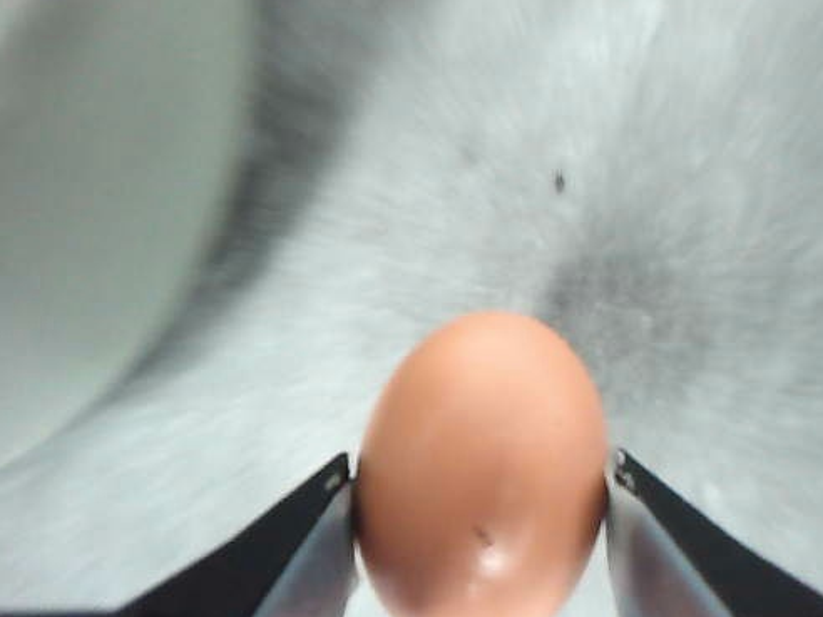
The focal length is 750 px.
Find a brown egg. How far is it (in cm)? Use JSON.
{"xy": [480, 487], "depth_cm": 10.7}
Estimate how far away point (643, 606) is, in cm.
10.8
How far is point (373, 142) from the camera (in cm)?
20.0
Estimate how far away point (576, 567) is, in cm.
11.6
